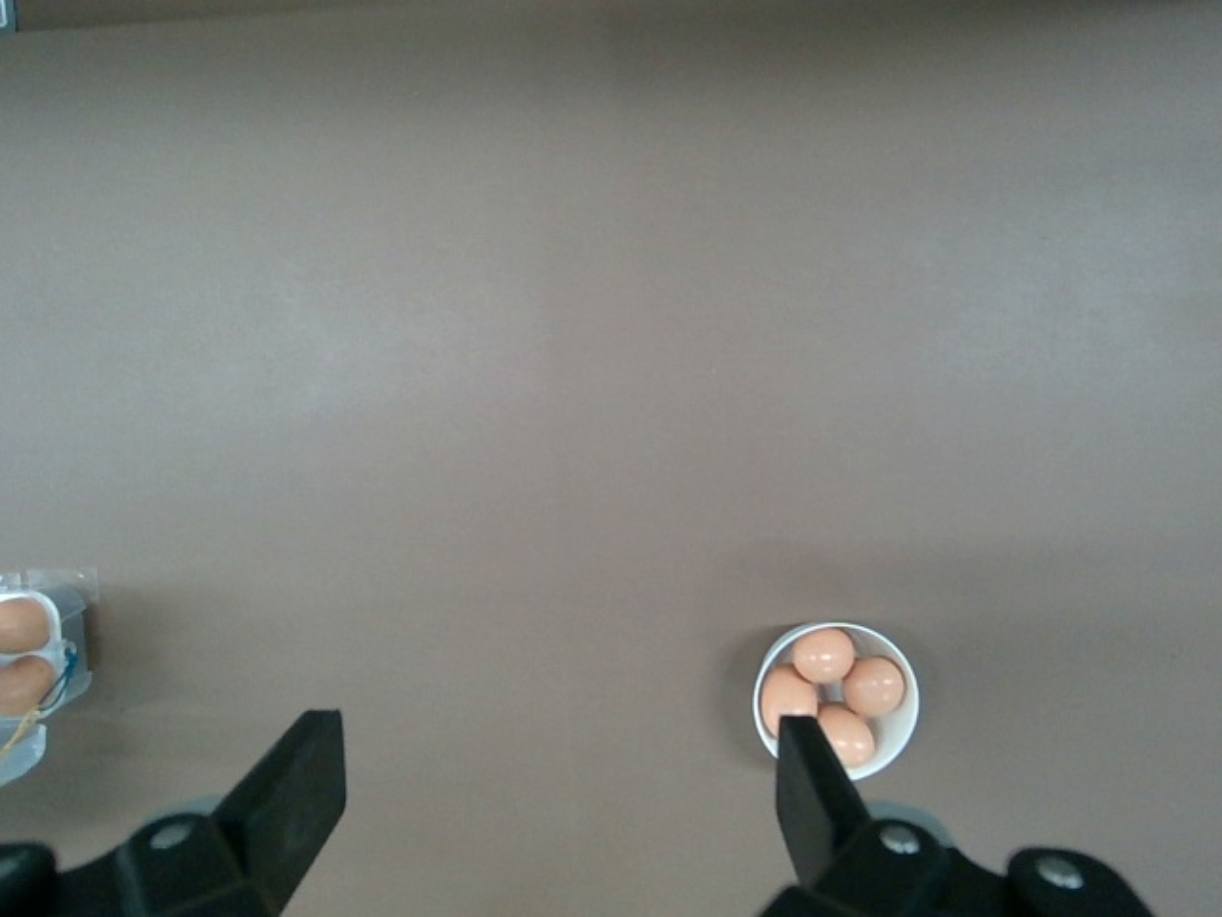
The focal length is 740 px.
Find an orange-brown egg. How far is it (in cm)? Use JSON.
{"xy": [787, 696], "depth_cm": 52.9}
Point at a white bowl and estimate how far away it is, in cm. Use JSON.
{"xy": [892, 730], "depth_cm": 53.1}
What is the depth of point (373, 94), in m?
0.55
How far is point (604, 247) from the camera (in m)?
0.56
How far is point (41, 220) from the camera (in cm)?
56.9
